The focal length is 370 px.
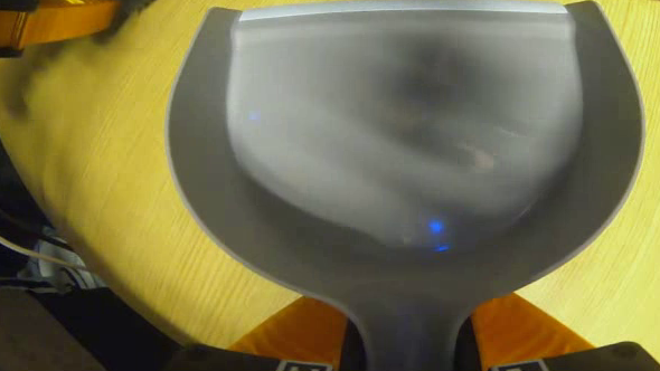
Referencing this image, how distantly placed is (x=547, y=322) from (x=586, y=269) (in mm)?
94

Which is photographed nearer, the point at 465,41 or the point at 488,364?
the point at 488,364

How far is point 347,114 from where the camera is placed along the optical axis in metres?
0.169

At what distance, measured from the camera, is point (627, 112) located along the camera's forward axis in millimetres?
112

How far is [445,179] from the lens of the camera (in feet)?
0.527

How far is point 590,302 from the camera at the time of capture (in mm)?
156

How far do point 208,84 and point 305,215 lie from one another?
87 millimetres

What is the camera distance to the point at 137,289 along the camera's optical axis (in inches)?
8.53

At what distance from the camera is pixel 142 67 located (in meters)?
0.217

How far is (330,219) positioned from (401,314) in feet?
0.224

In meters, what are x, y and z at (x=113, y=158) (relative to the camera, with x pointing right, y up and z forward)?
(-0.156, 0.013, 0.222)

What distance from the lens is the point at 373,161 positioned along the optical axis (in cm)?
16.8

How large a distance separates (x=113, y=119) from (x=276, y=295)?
0.174 m

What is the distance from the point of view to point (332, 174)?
17.1cm

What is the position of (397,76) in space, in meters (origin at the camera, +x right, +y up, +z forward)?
(0.032, 0.060, 0.164)

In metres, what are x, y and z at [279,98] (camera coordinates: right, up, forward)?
(-0.027, 0.048, 0.175)

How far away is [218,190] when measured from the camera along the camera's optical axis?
0.508ft

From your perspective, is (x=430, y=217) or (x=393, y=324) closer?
(x=393, y=324)

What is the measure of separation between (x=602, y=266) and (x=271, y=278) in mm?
171

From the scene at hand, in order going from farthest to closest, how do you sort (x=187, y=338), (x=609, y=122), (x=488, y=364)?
(x=187, y=338) > (x=609, y=122) > (x=488, y=364)

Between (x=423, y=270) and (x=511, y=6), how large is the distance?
5.96 inches

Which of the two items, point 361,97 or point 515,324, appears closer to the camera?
point 515,324

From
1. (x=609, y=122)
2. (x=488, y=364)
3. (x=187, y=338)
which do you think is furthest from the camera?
(x=187, y=338)
